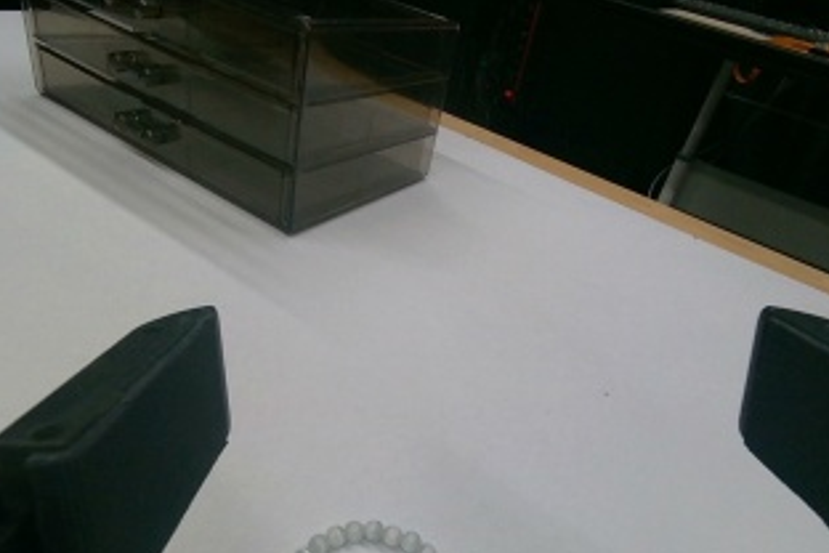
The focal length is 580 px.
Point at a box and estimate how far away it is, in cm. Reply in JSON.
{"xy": [269, 81], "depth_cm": 27.2}
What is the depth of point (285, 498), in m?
0.176
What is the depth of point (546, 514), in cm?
19.1
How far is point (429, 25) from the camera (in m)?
0.320
